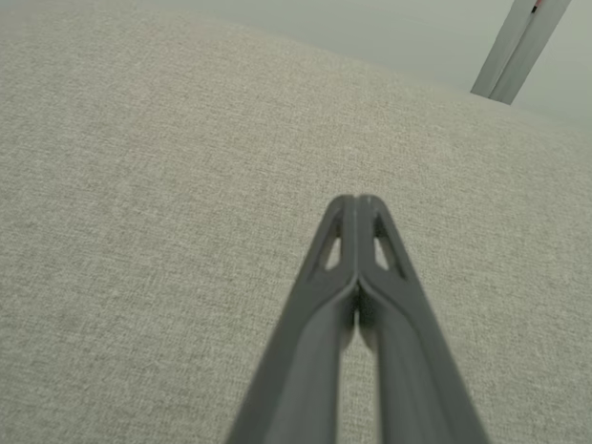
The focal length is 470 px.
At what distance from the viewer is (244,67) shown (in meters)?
0.357

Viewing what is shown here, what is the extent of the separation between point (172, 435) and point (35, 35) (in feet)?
1.010

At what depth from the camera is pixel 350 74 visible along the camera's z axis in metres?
0.392

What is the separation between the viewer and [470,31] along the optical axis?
66.9 centimetres

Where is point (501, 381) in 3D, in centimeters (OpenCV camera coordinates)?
(9.0, 6.9, 20.0)

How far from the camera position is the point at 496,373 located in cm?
20.2

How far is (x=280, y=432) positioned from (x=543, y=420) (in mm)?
180

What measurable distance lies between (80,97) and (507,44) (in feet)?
2.069

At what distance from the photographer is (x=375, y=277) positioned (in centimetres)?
7.8

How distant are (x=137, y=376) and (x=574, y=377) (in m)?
0.188

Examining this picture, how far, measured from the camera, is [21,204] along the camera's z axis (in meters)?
0.221

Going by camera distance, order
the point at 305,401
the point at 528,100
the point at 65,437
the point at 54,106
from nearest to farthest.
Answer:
the point at 305,401
the point at 65,437
the point at 54,106
the point at 528,100

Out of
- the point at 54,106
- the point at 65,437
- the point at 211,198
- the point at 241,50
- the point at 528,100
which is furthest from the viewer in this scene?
the point at 528,100

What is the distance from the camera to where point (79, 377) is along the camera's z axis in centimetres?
17.5

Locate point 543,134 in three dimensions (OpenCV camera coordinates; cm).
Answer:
(22.1, -7.8, 39.0)

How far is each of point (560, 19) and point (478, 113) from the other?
1.298 ft

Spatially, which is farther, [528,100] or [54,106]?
[528,100]

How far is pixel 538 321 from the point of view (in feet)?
0.737

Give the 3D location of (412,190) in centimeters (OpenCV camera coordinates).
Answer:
(7.2, -1.9, 27.7)

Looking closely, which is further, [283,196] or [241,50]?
[241,50]

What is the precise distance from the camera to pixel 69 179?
23.7cm

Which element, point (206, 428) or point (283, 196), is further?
point (283, 196)

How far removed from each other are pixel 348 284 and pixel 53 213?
0.187 m
